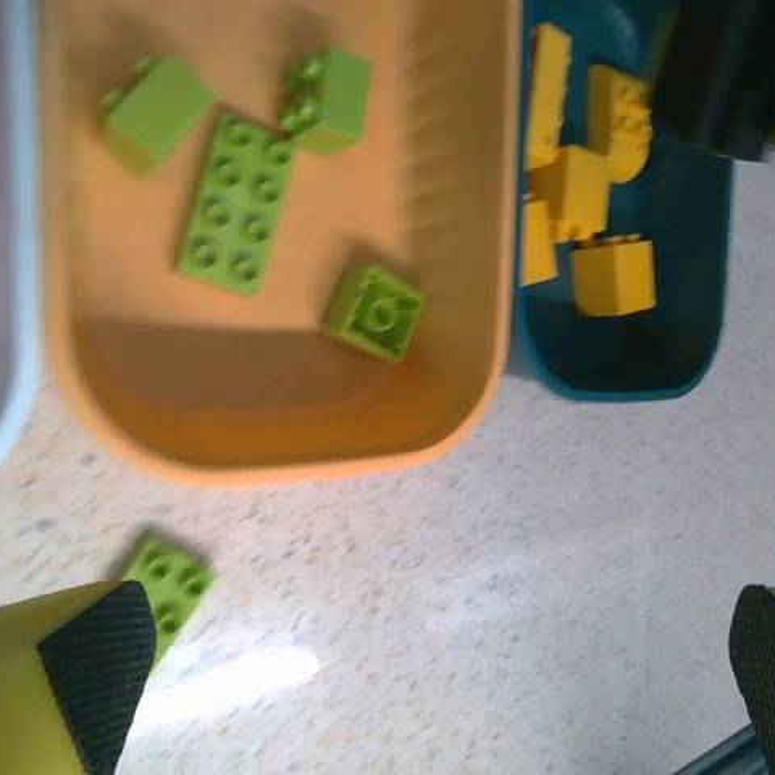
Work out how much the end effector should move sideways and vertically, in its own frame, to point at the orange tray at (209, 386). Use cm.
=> To center the orange tray at (209, 386) on the tool axis, the gripper moves 9.3 cm to the left and 4.1 cm down.
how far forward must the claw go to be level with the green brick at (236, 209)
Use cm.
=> 17.8 cm or so.
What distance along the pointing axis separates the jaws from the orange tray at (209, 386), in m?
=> 0.154 m.
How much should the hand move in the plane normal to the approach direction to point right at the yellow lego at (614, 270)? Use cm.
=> The sideways and vertical offset from the gripper's axis to the yellow lego at (614, 270) is 9.4 cm to the right and 2.8 cm down.
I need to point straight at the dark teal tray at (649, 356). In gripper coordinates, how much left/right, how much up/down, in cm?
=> Shift 12.2 cm to the right and 8.0 cm down.
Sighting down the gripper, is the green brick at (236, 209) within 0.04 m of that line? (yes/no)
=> no
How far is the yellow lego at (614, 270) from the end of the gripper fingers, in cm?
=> approx 29.0 cm
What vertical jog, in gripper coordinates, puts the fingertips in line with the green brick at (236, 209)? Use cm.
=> The up/down offset of the green brick at (236, 209) from the tool axis, in the end effector's frame, is 2.4 cm up.
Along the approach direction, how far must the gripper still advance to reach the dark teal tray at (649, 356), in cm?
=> About 27.4 cm along the axis.
